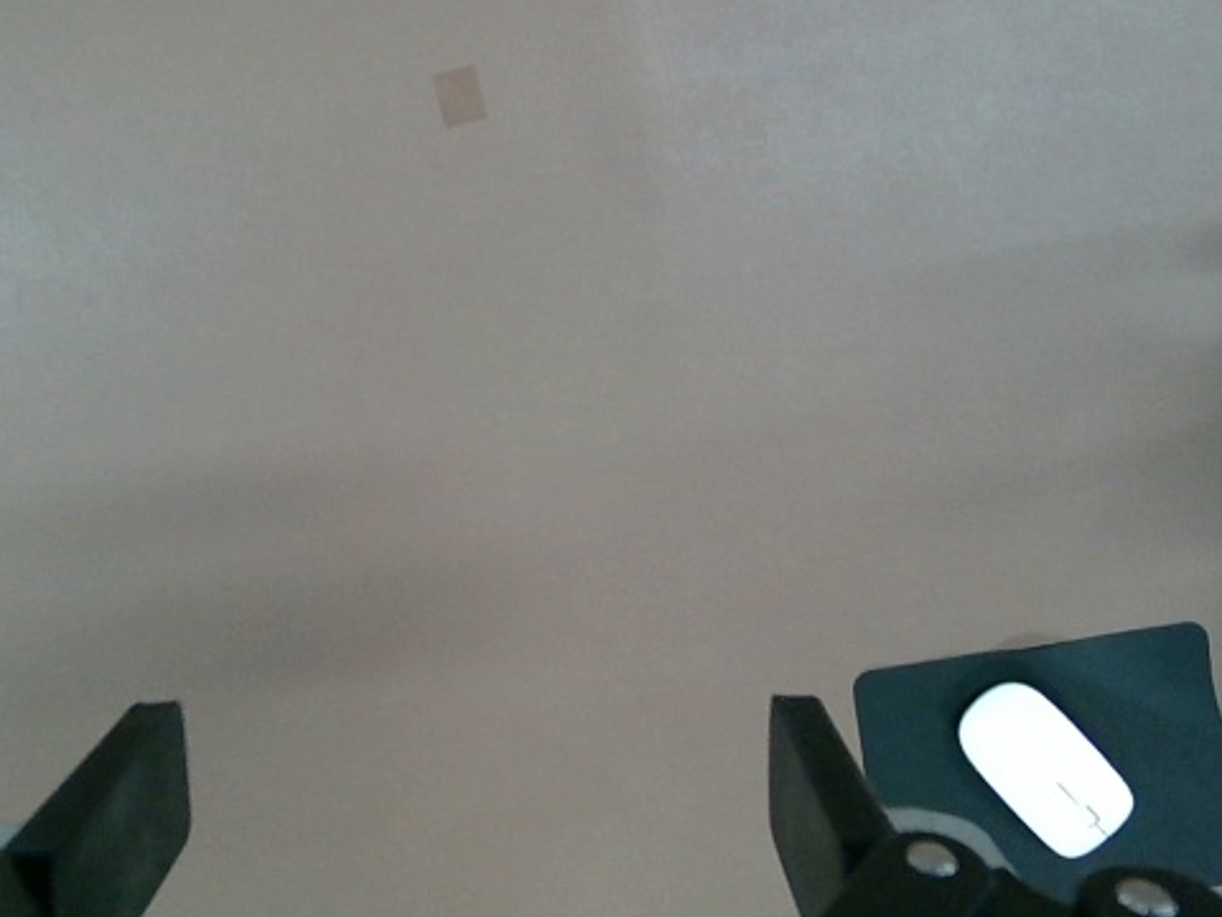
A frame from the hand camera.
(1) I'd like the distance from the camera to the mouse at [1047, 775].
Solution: 54.4 centimeters.
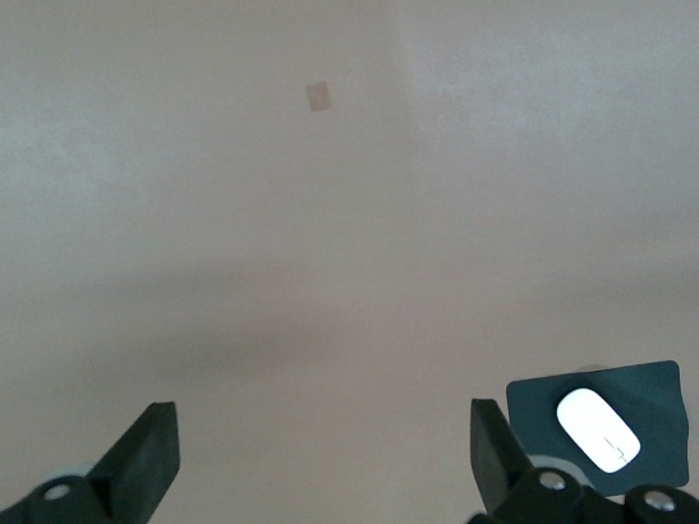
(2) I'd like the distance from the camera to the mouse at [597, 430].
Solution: 56.3 centimeters.
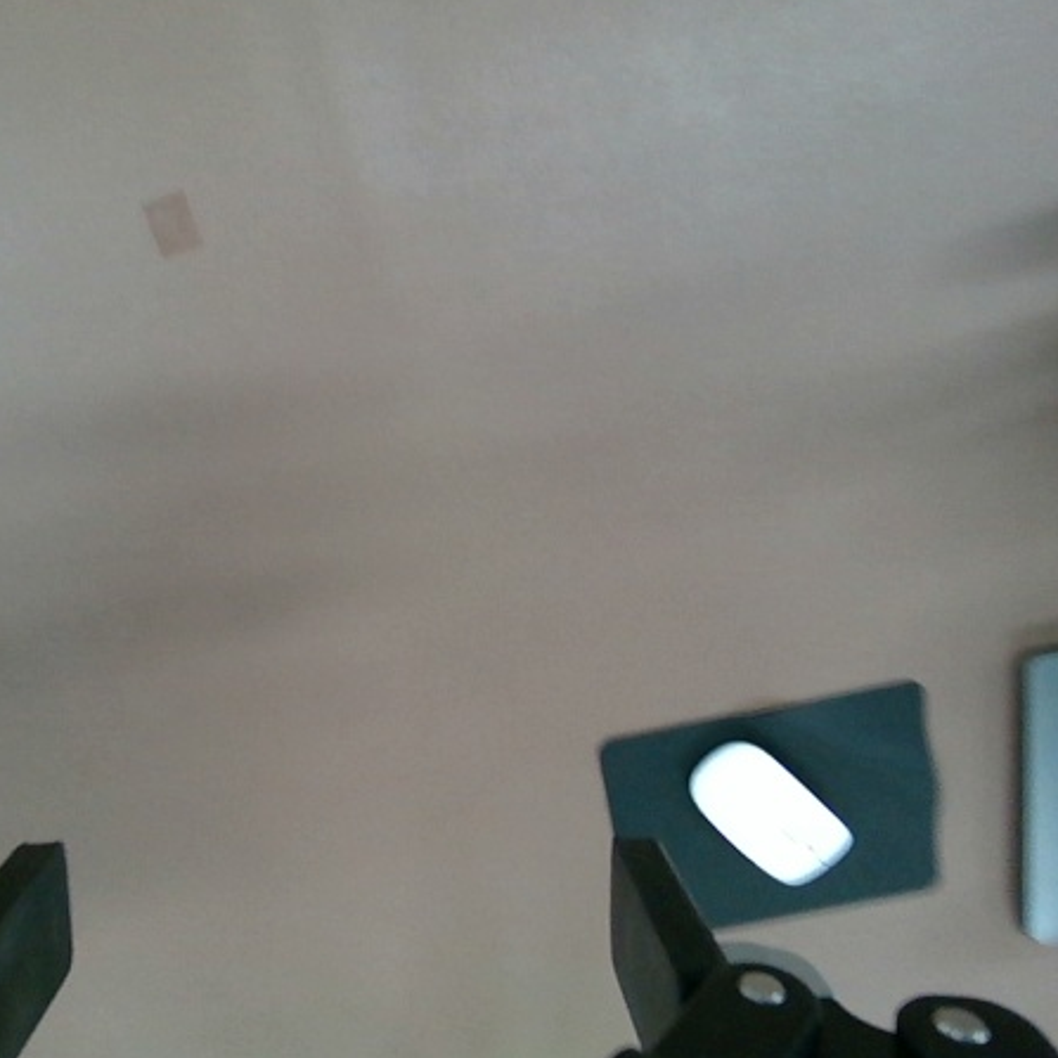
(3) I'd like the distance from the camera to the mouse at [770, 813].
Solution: 56.2 centimeters.
